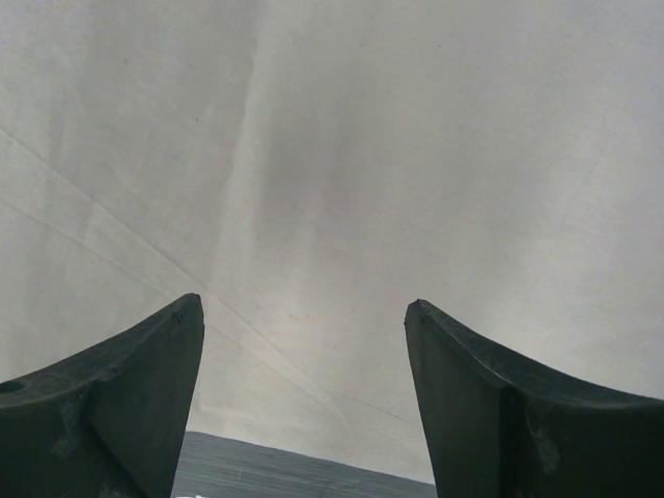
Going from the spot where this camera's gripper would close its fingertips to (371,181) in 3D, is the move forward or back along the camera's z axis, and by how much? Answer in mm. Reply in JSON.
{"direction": "forward", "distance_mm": 98}

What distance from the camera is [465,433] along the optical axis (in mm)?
94

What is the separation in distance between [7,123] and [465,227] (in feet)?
0.831

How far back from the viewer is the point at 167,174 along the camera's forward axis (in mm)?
240

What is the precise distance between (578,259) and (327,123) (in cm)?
16.2

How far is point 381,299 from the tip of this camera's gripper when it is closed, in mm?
118

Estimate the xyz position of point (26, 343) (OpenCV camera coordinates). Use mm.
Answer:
(-181, 56, 255)

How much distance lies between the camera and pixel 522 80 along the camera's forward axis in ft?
0.786

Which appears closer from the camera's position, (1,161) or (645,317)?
(1,161)

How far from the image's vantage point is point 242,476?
0.281 metres

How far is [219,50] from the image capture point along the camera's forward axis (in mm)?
228

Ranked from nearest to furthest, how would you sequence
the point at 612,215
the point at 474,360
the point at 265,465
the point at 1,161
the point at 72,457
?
the point at 72,457 < the point at 474,360 < the point at 1,161 < the point at 612,215 < the point at 265,465

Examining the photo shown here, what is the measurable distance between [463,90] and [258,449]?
242 mm

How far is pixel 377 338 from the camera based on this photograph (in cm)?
26.6

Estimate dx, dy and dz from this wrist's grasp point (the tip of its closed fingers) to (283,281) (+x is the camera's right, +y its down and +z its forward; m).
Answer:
(-0.018, -0.001, 0.107)

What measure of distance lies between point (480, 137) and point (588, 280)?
0.106 metres

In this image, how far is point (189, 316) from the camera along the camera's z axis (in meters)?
0.131

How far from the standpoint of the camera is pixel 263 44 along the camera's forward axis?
0.229m

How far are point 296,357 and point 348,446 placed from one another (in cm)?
6.9

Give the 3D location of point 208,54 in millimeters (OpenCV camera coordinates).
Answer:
(-64, -100, 228)

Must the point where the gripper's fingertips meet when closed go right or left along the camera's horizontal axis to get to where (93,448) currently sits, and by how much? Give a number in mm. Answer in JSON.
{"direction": "left", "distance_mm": 30}

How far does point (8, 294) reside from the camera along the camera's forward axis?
0.248m

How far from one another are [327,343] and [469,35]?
0.184 m

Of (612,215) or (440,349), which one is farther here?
(612,215)

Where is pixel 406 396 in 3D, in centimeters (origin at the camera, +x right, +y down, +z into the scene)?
(4.5, 9.0, 27.4)

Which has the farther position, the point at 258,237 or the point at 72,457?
the point at 258,237

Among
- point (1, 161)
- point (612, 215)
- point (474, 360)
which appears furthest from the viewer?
point (612, 215)
